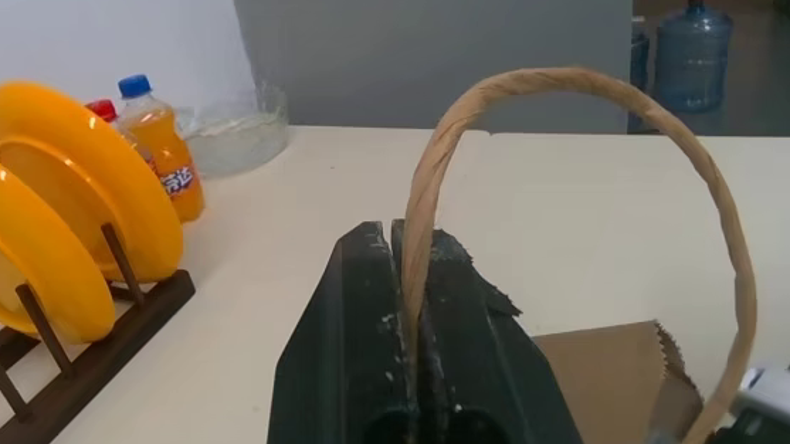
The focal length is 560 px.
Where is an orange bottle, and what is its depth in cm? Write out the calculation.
Location: (148, 118)
Edges: (122, 79), (204, 207)
Apparent span = sqrt((204 - 122)^2 + (207 - 79)^2) = 152 px
Physical span ≈ 15.2 cm
Depth = focal length * physical span / apparent span = 560 * 15.2 / 152 = 56.0 cm
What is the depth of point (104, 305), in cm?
35.6
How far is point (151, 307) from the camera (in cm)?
42.7
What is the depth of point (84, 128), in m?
0.36
